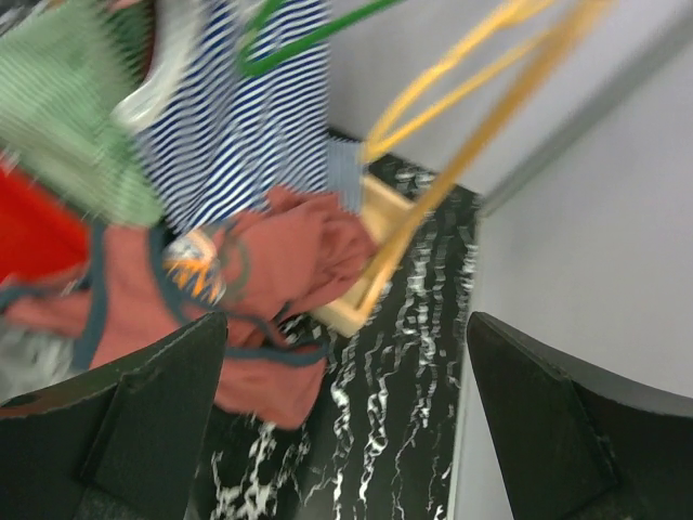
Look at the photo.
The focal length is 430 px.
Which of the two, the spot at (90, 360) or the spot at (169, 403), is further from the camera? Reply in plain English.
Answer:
Between the spot at (90, 360) and the spot at (169, 403), the more distant from the lens is the spot at (90, 360).
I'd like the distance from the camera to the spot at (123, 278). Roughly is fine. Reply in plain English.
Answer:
By my estimate, the spot at (123, 278) is 420 mm from the camera.
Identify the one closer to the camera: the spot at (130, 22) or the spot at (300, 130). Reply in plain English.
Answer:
For the spot at (130, 22) versus the spot at (300, 130), closer to the camera is the spot at (130, 22).
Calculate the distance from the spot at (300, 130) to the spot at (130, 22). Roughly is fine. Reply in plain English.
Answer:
The actual distance between the spot at (300, 130) and the spot at (130, 22) is close to 231 mm.
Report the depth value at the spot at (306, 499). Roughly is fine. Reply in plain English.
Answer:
By my estimate, the spot at (306, 499) is 504 mm from the camera.
